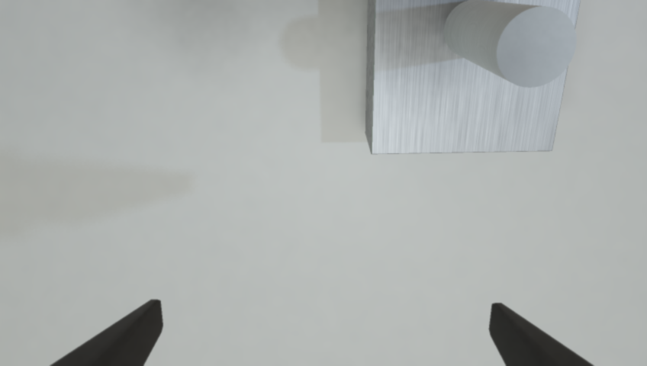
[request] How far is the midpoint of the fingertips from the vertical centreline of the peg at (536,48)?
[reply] 0.091 meters
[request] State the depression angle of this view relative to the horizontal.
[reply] 67°
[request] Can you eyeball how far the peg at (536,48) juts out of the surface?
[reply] 0.069 meters
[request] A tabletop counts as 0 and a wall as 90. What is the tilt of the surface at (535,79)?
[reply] 0°
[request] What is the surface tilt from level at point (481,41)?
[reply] 90°
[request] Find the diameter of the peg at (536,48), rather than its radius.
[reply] 0.025 meters
